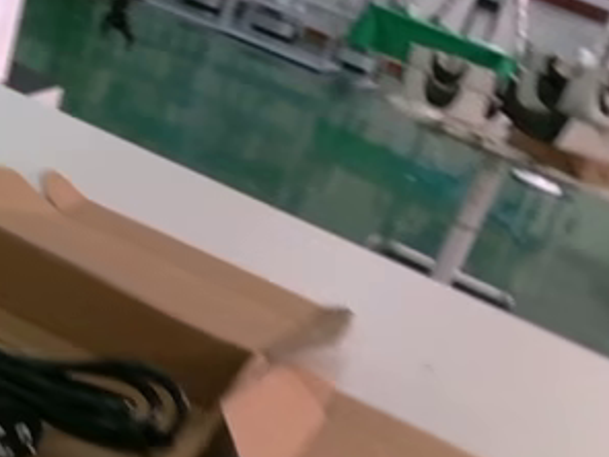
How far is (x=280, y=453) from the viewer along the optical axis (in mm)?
407

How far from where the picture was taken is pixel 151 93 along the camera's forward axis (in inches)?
158.96

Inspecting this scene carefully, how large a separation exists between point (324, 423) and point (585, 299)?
2.760m

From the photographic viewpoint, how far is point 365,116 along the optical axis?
4.577 meters

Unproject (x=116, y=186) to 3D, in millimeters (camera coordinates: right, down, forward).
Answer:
(-185, -40, 788)

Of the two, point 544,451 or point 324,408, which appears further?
point 544,451

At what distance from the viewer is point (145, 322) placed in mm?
491

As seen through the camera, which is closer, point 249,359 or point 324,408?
point 249,359

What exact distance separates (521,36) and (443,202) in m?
1.075

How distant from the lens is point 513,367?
704 mm

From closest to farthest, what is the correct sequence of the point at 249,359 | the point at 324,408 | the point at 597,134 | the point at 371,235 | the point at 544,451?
the point at 249,359
the point at 324,408
the point at 544,451
the point at 597,134
the point at 371,235

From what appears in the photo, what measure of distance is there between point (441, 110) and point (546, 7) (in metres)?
3.259

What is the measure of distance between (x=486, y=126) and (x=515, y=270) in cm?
149.7

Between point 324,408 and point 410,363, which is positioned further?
point 410,363

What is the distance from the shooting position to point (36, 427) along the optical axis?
1.285 ft

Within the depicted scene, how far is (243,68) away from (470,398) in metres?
4.245

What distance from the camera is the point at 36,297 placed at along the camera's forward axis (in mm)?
506

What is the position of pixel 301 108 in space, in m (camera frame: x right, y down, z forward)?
(-0.022, -0.659, 4.528)

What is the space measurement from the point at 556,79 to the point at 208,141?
2.323 meters

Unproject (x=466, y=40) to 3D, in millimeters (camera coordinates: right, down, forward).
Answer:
(790, -919, 4069)

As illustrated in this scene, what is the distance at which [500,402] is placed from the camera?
0.637 meters

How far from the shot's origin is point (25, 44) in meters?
4.042

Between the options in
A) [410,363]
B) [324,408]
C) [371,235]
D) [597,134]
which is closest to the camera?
[324,408]
